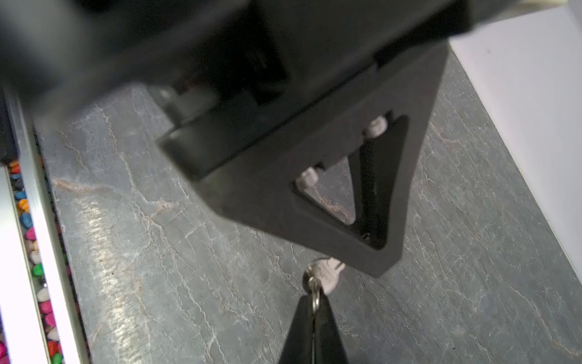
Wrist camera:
<question>Tell me how far into the scene the key at (326,273) sits, measured from the camera. Use a full sentence.</question>
<answer>The distance from the camera to the key at (326,273) is 9.9 cm.</answer>
<question>The point at (322,301) from the key at (326,273), distance? Use a full sentence.</question>
<answer>Between the point at (322,301) and the key at (326,273), the distance is 1.3 cm.</answer>
<question>Say which is nearer to the lens: the point at (347,334) or the point at (495,114). Use a full sentence.</question>
<answer>In the comparison between the point at (347,334) and the point at (495,114), the closer to the camera is the point at (347,334).</answer>
<question>how far between the point at (347,334) and the point at (521,69)
Use a full sentence.</question>
<answer>The 3D distance between the point at (347,334) and the point at (521,69) comes to 57.2 cm.</answer>
<question>If I'm looking through this camera, how far away is the point at (521,69)? Use a full sentence.</question>
<answer>The distance between the lens and the point at (521,69) is 42.7 cm.</answer>
<question>closest to cam between the point at (322,301) and the point at (159,256)? Use a full sentence.</question>
<answer>Weighing the point at (322,301) against the point at (159,256) for camera distance, the nearer is the point at (322,301).</answer>
